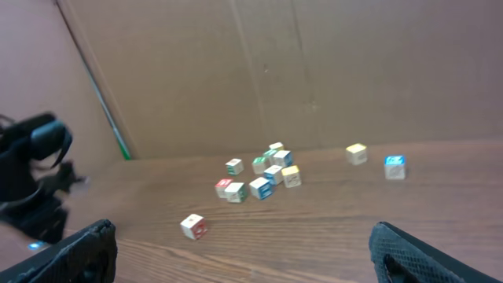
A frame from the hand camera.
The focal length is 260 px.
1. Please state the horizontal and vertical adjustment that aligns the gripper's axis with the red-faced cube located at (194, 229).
Left by 9.6 cm and down by 24.8 cm
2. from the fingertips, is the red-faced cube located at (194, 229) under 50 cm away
Yes
